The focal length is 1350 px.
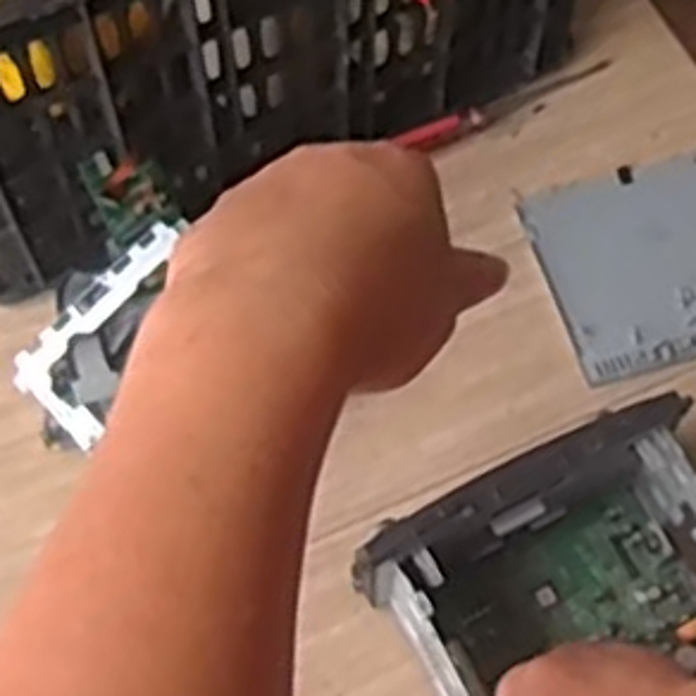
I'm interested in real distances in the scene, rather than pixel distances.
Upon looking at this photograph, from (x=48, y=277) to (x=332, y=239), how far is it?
0.633 metres

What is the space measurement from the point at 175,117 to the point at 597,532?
379 mm

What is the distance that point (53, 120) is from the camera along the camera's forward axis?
832mm

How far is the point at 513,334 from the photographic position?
93.8cm

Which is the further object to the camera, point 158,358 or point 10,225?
point 10,225

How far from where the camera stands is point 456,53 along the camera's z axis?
972 millimetres

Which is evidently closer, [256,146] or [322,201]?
[322,201]

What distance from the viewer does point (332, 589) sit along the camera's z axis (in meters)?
0.858

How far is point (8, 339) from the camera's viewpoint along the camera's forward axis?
0.942 meters

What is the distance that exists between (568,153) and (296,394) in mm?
712

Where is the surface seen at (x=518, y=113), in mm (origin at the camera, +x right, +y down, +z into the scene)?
(130, -180, 1022)

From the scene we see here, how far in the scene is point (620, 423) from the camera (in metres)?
0.778

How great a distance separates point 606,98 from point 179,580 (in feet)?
2.629

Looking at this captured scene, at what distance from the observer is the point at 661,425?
782mm

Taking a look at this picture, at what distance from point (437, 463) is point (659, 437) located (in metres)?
0.170

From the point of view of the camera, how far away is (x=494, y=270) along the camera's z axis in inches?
17.70

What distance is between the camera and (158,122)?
866 mm

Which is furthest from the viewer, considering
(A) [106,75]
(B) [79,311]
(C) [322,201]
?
(B) [79,311]

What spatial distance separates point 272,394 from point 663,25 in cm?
82.8

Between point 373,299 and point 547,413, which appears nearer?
point 373,299

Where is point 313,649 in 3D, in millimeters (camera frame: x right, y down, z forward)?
(-21, 187, 845)

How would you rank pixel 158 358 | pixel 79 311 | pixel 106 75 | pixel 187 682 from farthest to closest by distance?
1. pixel 79 311
2. pixel 106 75
3. pixel 158 358
4. pixel 187 682

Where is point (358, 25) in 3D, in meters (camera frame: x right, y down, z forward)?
(0.007, -0.210, 0.872)
